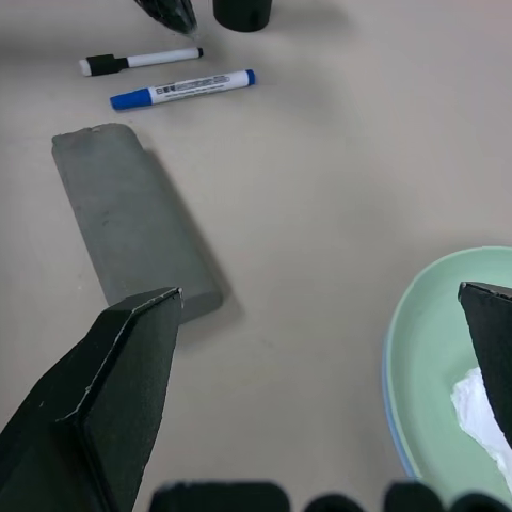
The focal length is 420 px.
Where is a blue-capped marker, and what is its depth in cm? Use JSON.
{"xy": [147, 96], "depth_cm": 30.3}
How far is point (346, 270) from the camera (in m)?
0.257
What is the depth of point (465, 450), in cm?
20.6
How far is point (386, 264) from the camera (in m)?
0.263
